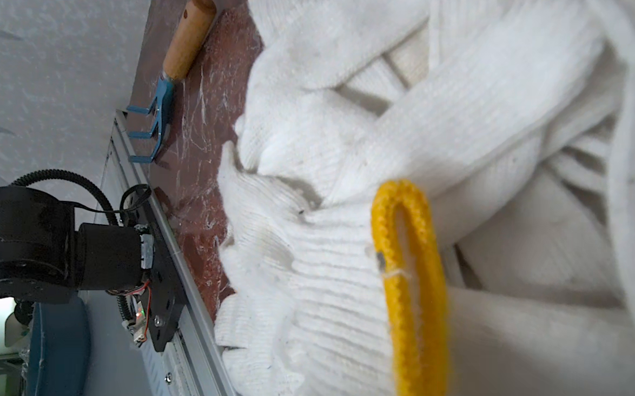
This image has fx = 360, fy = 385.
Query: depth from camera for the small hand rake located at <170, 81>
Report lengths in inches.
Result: 15.4 inches
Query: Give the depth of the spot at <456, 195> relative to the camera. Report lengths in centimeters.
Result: 9.1 centimeters
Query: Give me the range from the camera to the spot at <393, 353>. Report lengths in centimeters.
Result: 7.7 centimeters
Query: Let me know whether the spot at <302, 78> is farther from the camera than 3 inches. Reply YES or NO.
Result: YES
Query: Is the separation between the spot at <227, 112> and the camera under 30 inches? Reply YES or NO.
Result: YES
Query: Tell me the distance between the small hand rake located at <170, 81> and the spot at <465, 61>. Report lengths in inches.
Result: 14.2 inches
